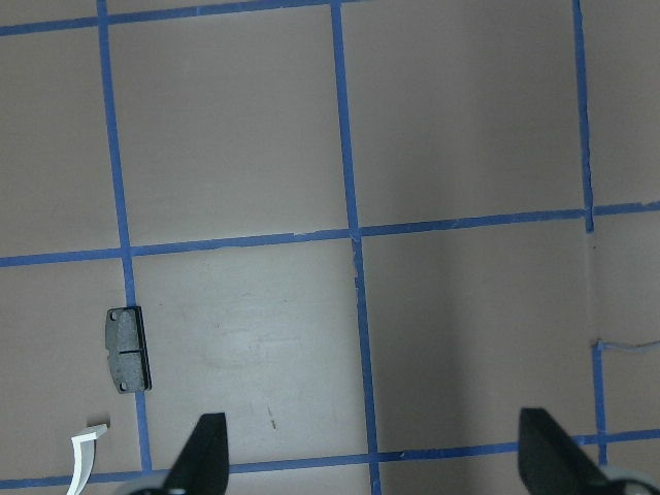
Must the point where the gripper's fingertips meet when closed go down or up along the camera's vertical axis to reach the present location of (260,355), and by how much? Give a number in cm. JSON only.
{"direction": "down", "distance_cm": 5.6}

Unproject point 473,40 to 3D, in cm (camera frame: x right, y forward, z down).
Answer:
(14.3, 48.8, -21.1)

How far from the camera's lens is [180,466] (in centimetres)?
11.4

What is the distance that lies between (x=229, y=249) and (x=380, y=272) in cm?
15.9

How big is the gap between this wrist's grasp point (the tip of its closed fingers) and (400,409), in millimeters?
366

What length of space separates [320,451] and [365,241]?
0.746ft

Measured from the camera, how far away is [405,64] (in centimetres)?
48.9

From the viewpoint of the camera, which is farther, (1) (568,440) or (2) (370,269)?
(2) (370,269)

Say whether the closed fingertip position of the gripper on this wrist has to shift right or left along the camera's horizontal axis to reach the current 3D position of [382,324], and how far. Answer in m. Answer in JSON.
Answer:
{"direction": "right", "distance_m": 0.038}

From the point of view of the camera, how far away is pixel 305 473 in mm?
507

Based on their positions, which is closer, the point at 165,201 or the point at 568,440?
the point at 568,440

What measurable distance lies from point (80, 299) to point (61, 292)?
2.2cm

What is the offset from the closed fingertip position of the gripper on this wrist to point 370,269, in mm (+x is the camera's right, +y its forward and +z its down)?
(26, 338, -34)

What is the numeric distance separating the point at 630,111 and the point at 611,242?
0.136m

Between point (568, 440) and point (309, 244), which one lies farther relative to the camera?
point (309, 244)

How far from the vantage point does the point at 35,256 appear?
0.501 m

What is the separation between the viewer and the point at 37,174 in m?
0.498

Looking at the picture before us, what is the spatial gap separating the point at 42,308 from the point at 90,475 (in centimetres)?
18.6

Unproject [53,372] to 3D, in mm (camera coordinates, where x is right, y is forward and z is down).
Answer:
(-299, 506, 134)

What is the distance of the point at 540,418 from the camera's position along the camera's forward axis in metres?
0.136

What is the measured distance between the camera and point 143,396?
506mm

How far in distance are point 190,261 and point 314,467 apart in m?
0.255

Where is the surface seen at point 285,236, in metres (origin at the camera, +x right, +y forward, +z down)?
(-0.052, 0.498, -0.010)

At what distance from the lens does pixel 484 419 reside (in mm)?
503

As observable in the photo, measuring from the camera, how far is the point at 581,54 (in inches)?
19.16
